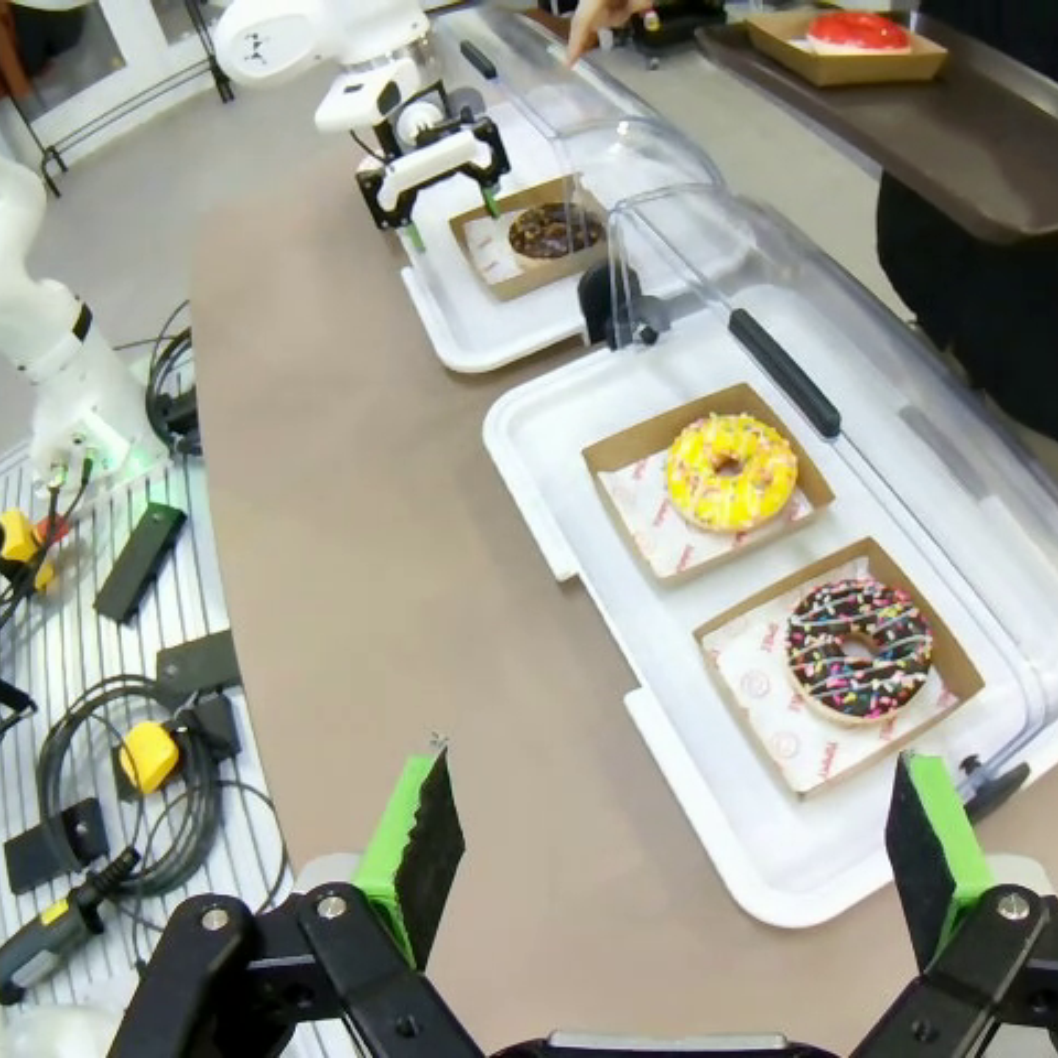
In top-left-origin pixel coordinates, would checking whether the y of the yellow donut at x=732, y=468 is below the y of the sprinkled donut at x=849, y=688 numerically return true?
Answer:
yes
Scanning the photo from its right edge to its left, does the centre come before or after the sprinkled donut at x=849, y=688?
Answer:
after
